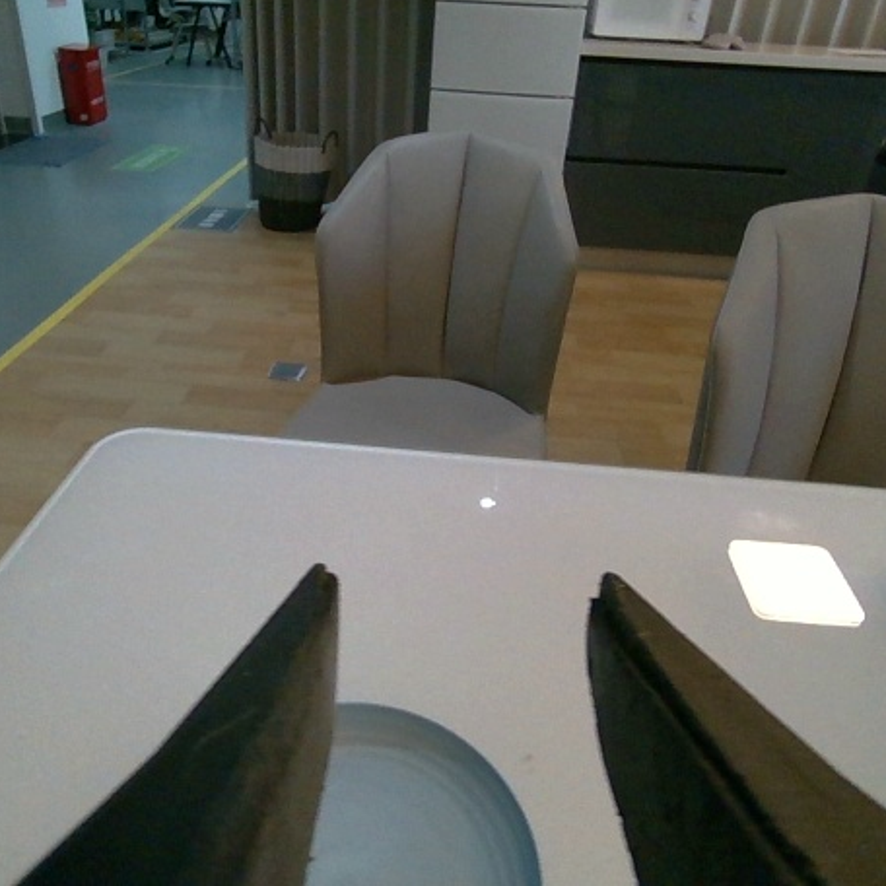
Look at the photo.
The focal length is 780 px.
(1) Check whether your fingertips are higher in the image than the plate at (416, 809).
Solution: yes
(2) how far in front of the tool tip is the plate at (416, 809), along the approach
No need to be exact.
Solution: 0.19 m
